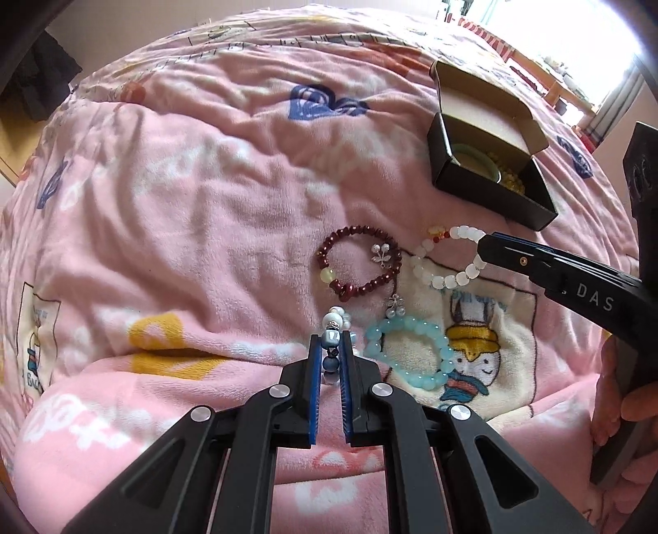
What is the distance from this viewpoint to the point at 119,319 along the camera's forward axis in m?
0.173

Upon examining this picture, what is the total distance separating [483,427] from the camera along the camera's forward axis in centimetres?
5.3

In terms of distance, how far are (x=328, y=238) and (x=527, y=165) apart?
293 millimetres

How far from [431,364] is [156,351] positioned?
8.88 inches

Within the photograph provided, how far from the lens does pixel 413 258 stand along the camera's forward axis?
0.211 metres

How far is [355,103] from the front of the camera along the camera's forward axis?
27.7 cm

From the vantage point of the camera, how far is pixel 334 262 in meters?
0.204

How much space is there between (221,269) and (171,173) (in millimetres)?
133

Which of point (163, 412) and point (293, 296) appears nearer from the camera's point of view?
point (163, 412)

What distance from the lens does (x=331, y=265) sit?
0.665ft

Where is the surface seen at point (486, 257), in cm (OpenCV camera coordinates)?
(10.4, -1.6, 14.0)

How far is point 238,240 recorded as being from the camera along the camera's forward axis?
0.657 ft

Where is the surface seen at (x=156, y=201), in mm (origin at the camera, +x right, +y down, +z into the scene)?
(-169, -79, 201)

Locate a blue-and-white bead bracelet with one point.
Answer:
(334, 325)

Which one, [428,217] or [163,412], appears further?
[428,217]

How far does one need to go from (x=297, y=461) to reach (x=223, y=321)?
0.114 meters

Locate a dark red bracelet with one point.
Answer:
(360, 263)

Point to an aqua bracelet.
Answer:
(407, 353)

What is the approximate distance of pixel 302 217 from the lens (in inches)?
8.41

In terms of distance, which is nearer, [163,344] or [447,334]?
[163,344]
